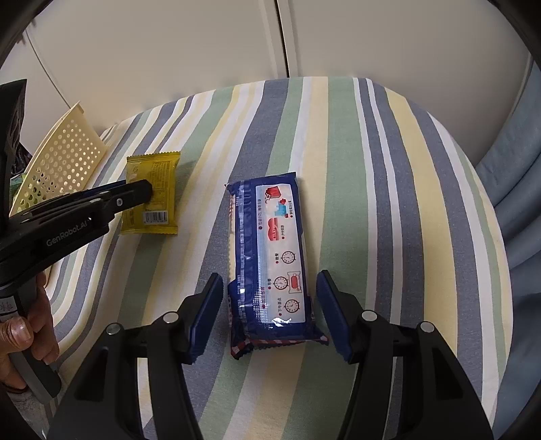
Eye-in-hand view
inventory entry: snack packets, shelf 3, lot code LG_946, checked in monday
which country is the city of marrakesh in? morocco
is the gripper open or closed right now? the gripper is open.
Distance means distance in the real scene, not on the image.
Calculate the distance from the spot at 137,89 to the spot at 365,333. 15.9 inches
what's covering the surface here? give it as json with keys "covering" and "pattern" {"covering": "cloth", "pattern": "striped"}
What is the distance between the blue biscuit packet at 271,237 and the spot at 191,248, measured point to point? 2.7 inches
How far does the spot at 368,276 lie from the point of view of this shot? 4.7 inches
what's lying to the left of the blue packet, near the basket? a small yellow packet
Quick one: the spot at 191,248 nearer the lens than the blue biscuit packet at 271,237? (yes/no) no
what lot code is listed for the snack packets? the lot code is LG_946.
